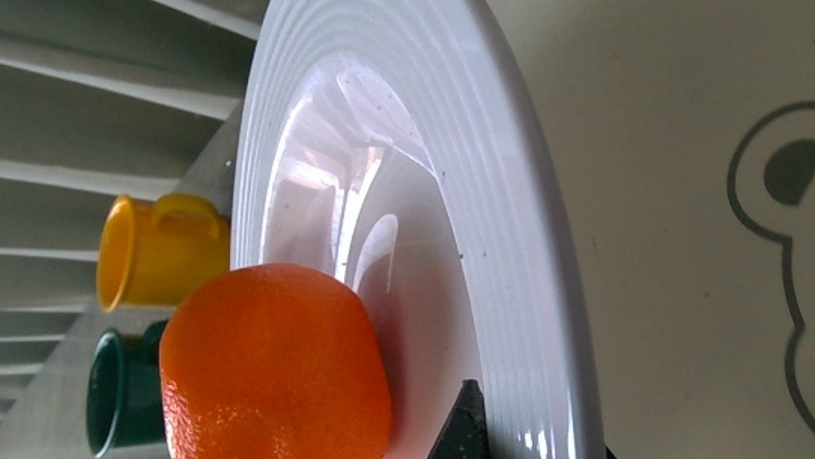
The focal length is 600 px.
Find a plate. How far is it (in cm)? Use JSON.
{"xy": [396, 173], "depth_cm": 15.3}
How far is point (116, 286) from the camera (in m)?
0.389
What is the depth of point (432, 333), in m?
0.149
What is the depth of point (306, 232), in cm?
19.4
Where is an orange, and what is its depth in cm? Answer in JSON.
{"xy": [272, 369], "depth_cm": 13.9}
